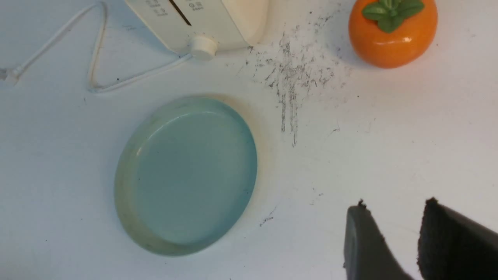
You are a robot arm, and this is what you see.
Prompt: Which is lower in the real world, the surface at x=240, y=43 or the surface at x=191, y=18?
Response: It's the surface at x=240, y=43.

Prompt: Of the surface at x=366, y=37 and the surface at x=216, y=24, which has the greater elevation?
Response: The surface at x=216, y=24 is higher.

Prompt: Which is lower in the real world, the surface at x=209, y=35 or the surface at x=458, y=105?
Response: It's the surface at x=458, y=105.

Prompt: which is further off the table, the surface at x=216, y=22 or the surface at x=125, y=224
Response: It's the surface at x=216, y=22.

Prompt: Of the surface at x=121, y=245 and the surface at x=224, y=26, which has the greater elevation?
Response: The surface at x=224, y=26 is higher.

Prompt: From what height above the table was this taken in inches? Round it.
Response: The camera is at 14 in.

